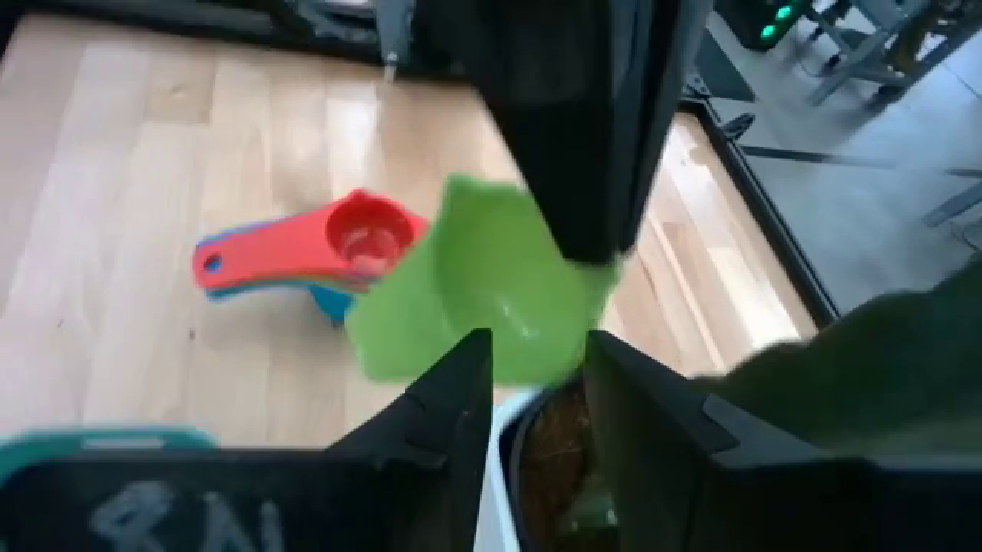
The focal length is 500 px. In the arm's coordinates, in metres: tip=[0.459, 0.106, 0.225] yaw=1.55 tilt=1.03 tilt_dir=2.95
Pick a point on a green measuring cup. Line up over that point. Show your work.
Green measuring cup: pixel (479, 284)
Where the gripper would land: (515, 385)
Error right in the picture ≈ -0.012 m
Error up in the picture ≈ 0.022 m
Picture right, in the arm's axes = (cos(yaw), sin(yaw)) = (cos(1.55), sin(1.55)) = (0.021, 1.000)
Picture up, in the arm's axes = (-sin(yaw), cos(yaw)) = (-1.000, 0.021)
Move = error right × picture right + error up × picture up = -0.012 × (0.021, 1.000) + 0.022 × (-1.000, 0.021) = (-0.022, -0.012) m
Target = tip + move = (0.459, 0.106) + (-0.022, -0.012) = (0.437, 0.094) m
Distance to move = √((-0.022)² + (-0.012)²) = 0.025 m
Lined up before the move (within 0.02 m)? 0.025 ≥ 0.02, so no
